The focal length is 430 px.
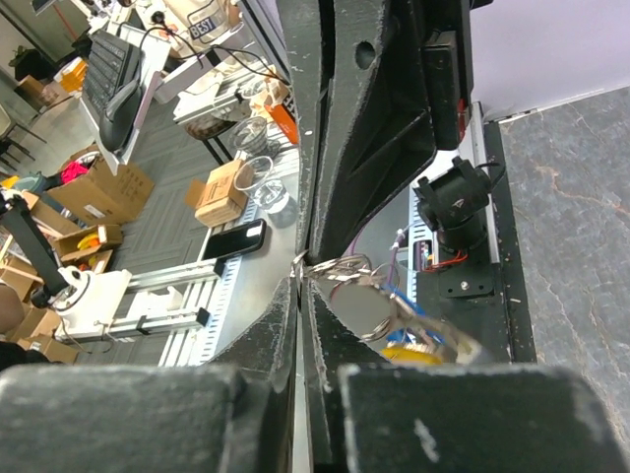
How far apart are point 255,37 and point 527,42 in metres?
0.451

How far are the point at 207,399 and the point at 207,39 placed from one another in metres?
0.805

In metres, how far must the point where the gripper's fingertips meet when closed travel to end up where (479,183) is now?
0.429

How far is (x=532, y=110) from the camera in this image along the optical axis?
2.476 feet

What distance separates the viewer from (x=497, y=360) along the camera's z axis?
0.507m

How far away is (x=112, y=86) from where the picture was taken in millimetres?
632

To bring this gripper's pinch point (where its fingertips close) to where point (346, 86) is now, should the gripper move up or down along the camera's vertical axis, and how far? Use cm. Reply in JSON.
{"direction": "up", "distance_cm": 7.2}

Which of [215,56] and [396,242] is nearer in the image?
[396,242]

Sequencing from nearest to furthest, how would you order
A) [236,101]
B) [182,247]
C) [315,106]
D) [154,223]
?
1. [315,106]
2. [236,101]
3. [182,247]
4. [154,223]

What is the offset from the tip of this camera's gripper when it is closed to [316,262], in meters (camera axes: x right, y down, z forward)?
(0.006, -0.008, 0.015)

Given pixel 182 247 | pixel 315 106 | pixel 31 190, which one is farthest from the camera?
pixel 31 190

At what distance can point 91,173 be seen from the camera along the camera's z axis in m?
2.692

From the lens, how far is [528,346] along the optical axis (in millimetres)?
507

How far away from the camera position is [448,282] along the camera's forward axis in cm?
59.5

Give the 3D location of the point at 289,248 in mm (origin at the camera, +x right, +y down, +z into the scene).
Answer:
(-47, 23, 793)

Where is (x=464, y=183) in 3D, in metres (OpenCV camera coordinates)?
(0.181, -0.064, 0.518)

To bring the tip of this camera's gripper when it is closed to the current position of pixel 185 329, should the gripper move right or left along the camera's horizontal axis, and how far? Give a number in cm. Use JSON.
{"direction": "left", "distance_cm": 23.8}

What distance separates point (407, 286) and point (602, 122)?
384 mm

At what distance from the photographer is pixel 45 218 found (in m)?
2.839

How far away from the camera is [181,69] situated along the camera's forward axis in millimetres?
737

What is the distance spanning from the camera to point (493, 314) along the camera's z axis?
1.780 feet

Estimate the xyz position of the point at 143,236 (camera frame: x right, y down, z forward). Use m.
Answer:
(-1.106, -0.002, 2.701)

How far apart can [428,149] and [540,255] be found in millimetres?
449

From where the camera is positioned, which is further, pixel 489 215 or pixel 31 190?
pixel 31 190

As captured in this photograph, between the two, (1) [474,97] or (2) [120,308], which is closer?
(1) [474,97]

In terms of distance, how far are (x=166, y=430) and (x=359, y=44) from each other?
0.144 meters

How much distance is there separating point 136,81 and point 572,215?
62.2 centimetres
